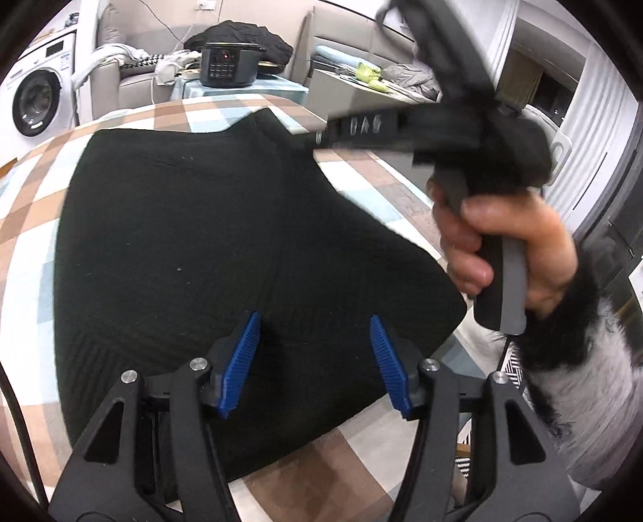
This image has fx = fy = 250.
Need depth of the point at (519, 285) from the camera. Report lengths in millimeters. 100 millimeters
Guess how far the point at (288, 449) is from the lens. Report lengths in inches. 4.0 inches
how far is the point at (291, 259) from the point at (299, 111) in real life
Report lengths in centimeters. 43.6 centimeters
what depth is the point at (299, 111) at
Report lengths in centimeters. 48.7 centimeters
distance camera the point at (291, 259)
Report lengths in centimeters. 18.2 centimeters
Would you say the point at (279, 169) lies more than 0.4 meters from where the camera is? no
